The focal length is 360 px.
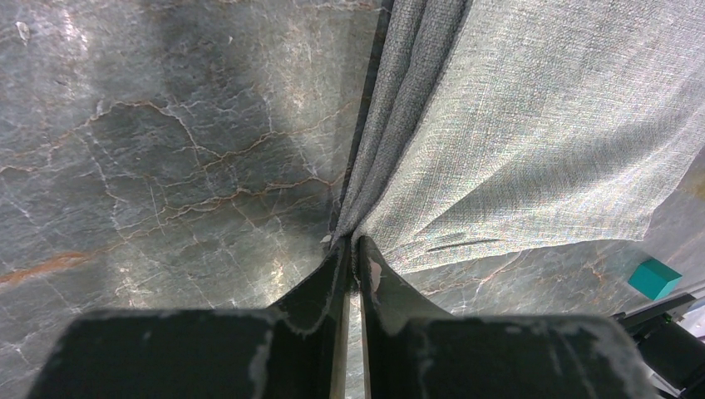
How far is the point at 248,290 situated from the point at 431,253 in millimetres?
87

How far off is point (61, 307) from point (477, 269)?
193 mm

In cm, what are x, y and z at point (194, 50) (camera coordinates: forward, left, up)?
(9.3, 4.3, 3.9)

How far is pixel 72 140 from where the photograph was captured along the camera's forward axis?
9.2 cm

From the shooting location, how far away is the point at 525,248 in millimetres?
211

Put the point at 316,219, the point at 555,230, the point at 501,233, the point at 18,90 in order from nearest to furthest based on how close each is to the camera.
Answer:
the point at 18,90
the point at 316,219
the point at 501,233
the point at 555,230

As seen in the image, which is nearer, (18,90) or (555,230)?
(18,90)

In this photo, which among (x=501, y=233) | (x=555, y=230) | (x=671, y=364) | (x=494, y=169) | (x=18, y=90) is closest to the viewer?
(x=18, y=90)

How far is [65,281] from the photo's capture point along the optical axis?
0.111 meters

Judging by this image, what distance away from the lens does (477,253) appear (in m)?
0.196

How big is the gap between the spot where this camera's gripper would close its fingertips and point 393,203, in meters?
0.024

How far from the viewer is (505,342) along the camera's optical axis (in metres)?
0.031

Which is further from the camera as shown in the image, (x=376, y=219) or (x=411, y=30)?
(x=376, y=219)

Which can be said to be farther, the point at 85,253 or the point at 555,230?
the point at 555,230

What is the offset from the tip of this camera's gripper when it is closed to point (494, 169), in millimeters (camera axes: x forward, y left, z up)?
(15, -64, 33)

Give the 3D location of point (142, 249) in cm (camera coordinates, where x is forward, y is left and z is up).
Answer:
(11.6, 7.0, -1.6)

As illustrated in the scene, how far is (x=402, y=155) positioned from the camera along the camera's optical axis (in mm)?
137

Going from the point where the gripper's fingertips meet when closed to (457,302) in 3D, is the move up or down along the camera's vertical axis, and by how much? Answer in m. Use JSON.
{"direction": "down", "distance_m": 0.045}

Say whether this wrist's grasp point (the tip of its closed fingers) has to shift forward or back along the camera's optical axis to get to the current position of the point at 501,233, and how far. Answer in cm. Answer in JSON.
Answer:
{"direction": "forward", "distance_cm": 4.2}

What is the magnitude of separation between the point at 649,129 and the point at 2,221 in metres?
0.286

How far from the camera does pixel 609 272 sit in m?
0.314

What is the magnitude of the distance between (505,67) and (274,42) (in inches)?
3.49

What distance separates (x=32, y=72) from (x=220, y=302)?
0.094 metres

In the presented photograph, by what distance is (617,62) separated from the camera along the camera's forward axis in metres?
0.163

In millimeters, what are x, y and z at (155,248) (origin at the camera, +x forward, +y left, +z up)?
(118, 67, -16)

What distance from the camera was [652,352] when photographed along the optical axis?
0.424m

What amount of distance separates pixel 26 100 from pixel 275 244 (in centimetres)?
8.3
